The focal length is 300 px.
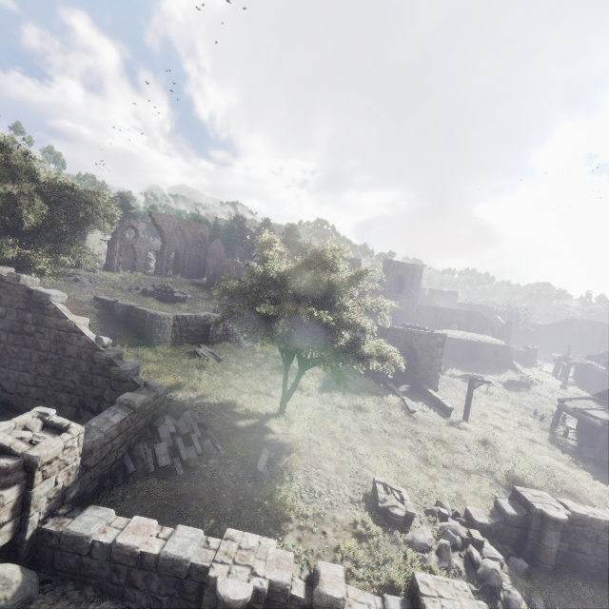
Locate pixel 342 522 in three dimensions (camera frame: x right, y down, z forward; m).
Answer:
(1.29, 7.50, 10.46)

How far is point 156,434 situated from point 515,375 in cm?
3927

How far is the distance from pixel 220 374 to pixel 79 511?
42.8 ft

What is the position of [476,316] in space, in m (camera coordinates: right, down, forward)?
(26.44, 1.83, 46.88)

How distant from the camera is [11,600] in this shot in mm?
5969

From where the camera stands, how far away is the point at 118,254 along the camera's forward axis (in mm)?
42375

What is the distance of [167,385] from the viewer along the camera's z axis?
1667cm

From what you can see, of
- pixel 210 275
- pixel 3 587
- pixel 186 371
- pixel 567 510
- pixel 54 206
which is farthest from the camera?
pixel 210 275

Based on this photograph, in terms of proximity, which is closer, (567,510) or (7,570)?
(7,570)

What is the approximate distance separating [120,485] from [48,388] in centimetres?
525

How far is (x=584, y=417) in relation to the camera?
73.6ft

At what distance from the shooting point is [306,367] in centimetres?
1622

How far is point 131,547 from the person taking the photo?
665cm

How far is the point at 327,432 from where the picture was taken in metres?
16.4

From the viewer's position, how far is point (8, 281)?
38.8 ft

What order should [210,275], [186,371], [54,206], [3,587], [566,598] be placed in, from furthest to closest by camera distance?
1. [210,275]
2. [186,371]
3. [54,206]
4. [566,598]
5. [3,587]

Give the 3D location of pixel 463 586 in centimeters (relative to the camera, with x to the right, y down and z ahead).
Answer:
(374, 663, 715)

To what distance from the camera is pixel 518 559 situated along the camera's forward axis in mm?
10086

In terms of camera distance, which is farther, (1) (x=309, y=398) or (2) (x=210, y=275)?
(2) (x=210, y=275)

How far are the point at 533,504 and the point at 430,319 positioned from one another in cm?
3815

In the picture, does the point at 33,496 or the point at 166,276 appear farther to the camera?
the point at 166,276

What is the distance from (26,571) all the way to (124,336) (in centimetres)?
1745

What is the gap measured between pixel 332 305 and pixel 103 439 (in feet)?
39.1
